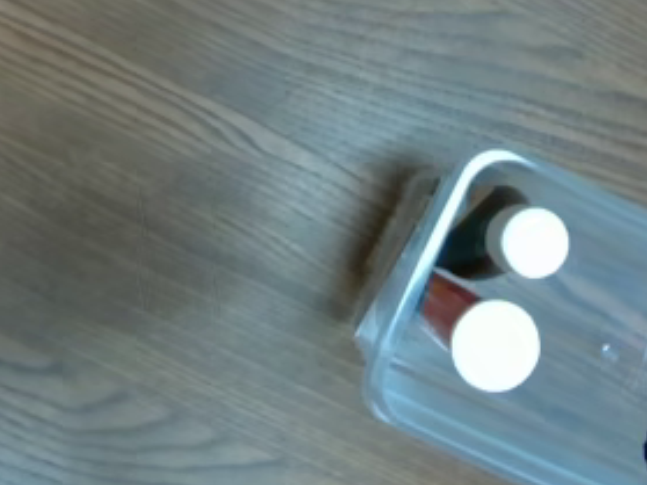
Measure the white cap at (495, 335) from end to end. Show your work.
Actual span ~ 3.4 cm
Edges: (495, 300), (495, 391)
Span in pixels = 391 - 300 = 91 px
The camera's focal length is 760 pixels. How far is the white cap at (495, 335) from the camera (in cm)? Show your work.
Depth = focal length * actual span / span in pixels = 760 * 3.4 / 91 = 28.4 cm
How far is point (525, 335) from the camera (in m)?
0.28
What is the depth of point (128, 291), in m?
0.41
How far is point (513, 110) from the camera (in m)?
0.43
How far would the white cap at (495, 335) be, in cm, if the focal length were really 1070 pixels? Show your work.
Depth = focal length * actual span / span in pixels = 1070 * 3.4 / 91 = 40.0 cm
